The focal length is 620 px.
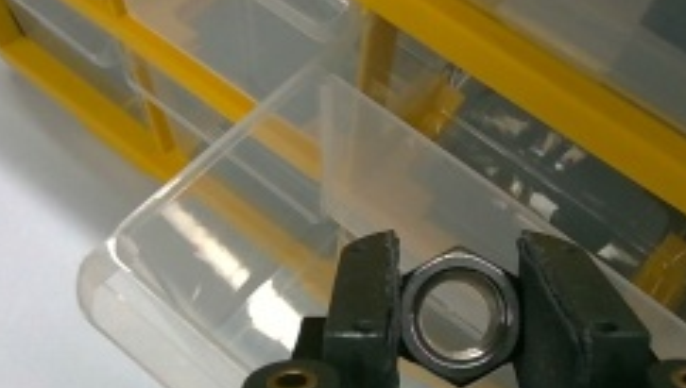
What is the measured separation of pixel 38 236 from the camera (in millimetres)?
347

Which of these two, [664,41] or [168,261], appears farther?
[168,261]

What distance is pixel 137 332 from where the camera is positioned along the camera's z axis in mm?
126

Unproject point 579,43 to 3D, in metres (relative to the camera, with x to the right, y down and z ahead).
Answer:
(0.051, -0.032, 0.132)

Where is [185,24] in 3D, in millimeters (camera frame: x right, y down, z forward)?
(-58, -63, 242)

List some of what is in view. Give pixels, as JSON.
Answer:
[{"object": "silver hexagonal steel nut", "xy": [457, 315]}]

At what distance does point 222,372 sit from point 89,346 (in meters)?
0.220

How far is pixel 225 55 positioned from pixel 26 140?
0.198 meters

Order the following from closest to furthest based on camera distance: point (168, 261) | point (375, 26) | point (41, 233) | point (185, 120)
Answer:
1. point (168, 261)
2. point (375, 26)
3. point (185, 120)
4. point (41, 233)

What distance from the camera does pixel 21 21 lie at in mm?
371

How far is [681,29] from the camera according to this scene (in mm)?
116

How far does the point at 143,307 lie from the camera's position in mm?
126

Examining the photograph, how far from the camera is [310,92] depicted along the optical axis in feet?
0.518

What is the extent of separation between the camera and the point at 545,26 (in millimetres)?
135

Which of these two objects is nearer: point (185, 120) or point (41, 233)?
point (185, 120)

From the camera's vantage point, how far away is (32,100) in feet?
1.291

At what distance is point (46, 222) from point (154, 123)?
0.288ft
